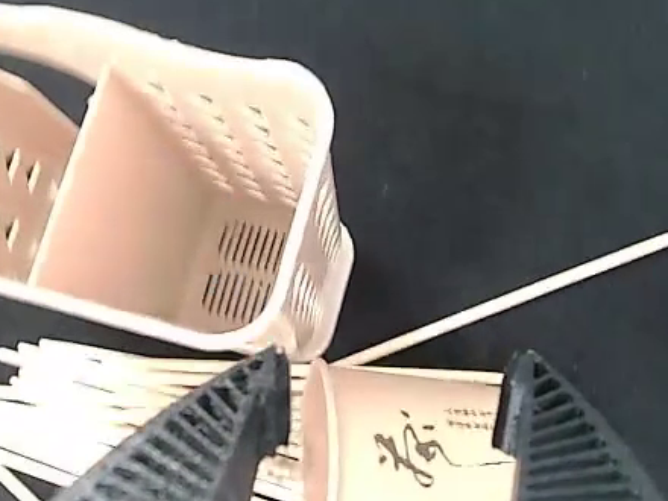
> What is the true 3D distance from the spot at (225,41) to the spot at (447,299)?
162 mm
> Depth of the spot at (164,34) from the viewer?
335 mm
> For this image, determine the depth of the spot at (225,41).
333 mm
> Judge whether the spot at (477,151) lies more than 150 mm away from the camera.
yes
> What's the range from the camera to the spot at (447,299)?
310 mm
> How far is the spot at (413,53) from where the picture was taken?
325 mm
